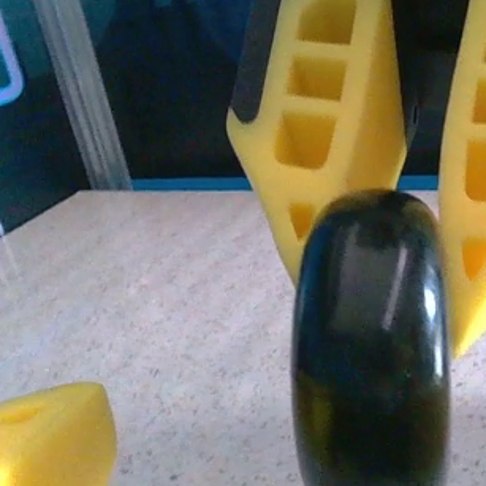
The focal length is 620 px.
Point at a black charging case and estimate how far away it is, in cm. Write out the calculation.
Pixel: (369, 387)
Edge pixels: (292, 362), (450, 362)
Size in the image = 450 - 292 = 158 px
True size: about 1.9 cm
Depth = focal length * true size / size in the image = 620 * 1.9 / 158 = 7.5 cm
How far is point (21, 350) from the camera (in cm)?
47.4
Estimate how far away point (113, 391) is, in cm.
41.0
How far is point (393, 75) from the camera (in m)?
0.130
